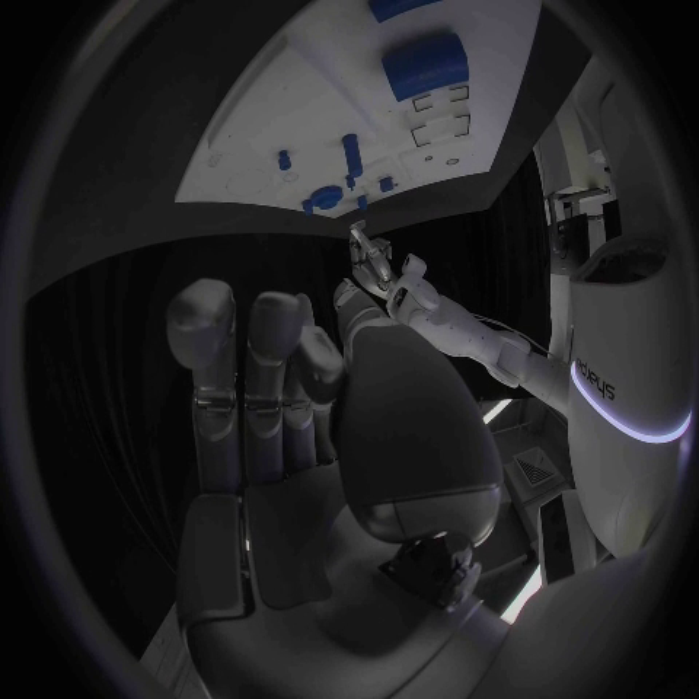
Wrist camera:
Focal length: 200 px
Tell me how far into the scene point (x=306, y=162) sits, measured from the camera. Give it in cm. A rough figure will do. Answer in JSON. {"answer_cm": 21}
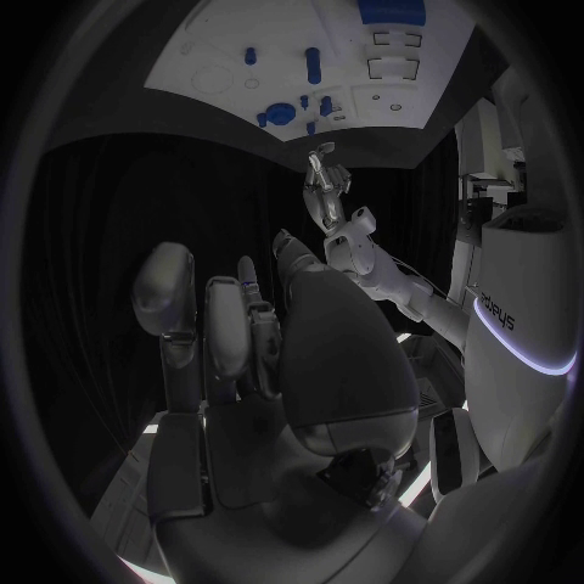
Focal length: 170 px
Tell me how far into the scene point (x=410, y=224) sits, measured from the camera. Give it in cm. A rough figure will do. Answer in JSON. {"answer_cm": 107}
